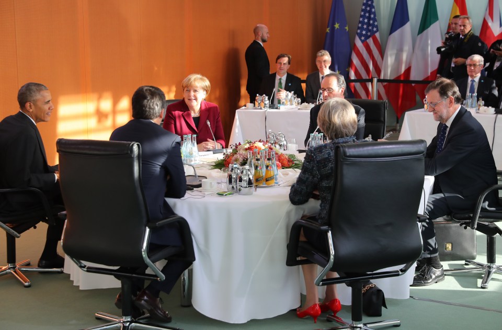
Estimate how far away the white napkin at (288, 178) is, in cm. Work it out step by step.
Endpoints: (278, 172), (299, 172)
Physical size ≈ 13.0 cm
Apparent size = 299 − 278 = 21 px
Focal length ≈ 590 px
Depth = focal length × physical size ÷ apparent size = 590 × 13.0 ÷ 21 = 365.2 cm
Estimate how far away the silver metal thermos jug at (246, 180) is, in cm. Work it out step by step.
Endpoints: (243, 165), (246, 195)
Physical size ≈ 16.3 cm
Apparent size = √((246 − 243)² + (195 − 165)²) = 30 px
Depth = focal length × physical size ÷ apparent size = 590 × 16.3 ÷ 30 = 320.6 cm
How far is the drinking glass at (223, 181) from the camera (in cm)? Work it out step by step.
Endpoints: (224, 167), (223, 191)
Physical size ≈ 14.6 cm
Apparent size = √((224 − 223)² + (191 − 167)²) = 24 px
Depth = focal length × physical size ÷ apparent size = 590 × 14.6 ÷ 24 = 358.9 cm
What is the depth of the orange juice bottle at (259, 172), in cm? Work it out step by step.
Endpoints: (258, 157), (258, 186)
Physical size ≈ 16.6 cm
Apparent size = 186 − 157 = 29 px
Depth = focal length × physical size ÷ apparent size = 590 × 16.6 ÷ 29 = 337.7 cm
